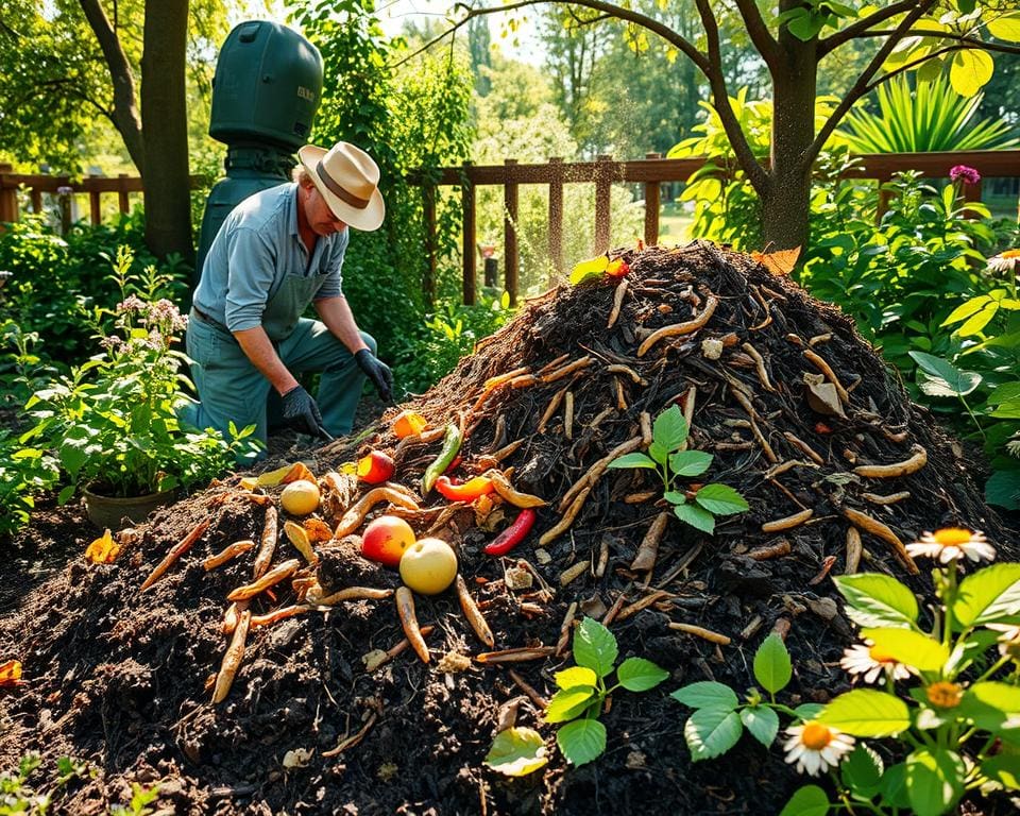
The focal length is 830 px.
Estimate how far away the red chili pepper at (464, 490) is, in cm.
215.0
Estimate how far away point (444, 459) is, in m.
2.309
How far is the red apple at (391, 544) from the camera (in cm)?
201.8
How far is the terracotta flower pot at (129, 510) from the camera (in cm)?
313.5
